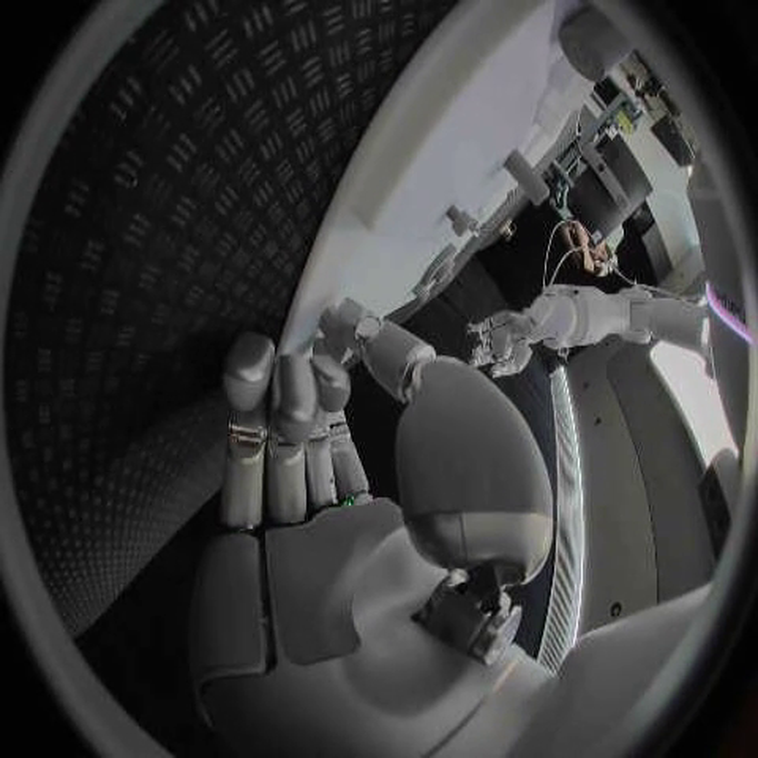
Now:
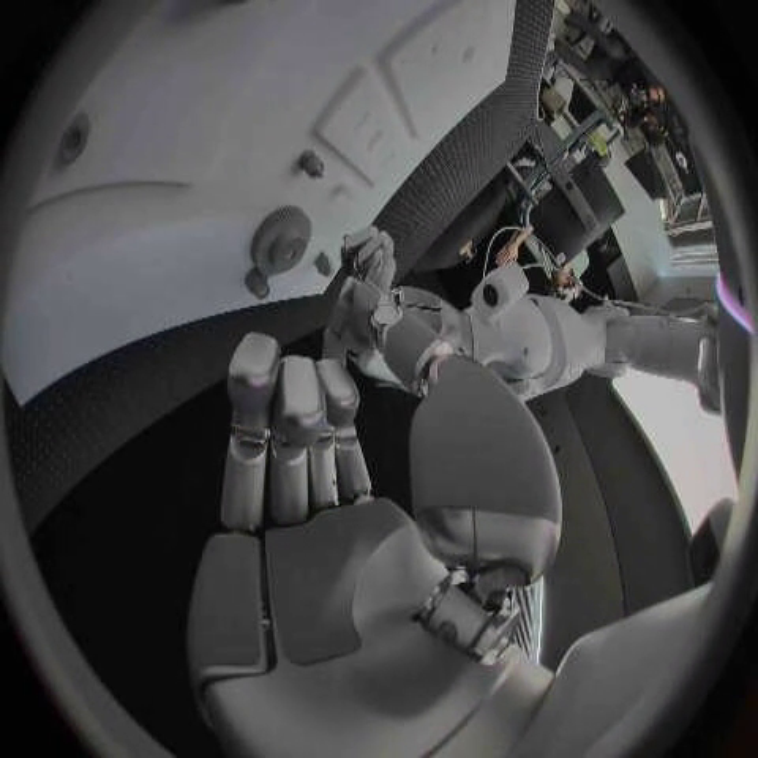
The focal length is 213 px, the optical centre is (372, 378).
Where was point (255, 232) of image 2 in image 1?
[431, 265]
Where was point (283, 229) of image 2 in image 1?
[447, 263]
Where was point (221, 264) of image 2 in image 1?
[411, 285]
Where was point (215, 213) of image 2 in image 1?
[428, 258]
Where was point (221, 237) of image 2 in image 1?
[422, 270]
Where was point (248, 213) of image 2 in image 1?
[436, 255]
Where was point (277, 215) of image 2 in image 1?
[446, 255]
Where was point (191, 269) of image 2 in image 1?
[402, 289]
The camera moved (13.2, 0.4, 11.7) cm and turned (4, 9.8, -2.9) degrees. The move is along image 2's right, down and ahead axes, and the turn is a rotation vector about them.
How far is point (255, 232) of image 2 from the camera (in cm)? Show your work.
Same point in image 1: (431, 265)
Lens distortion: too large to triangulate
Depth by eye ≈ 14.4 cm
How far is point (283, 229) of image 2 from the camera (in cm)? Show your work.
Same point in image 1: (447, 263)
Lens distortion: too large to triangulate
Depth by eye ≈ 15.3 cm
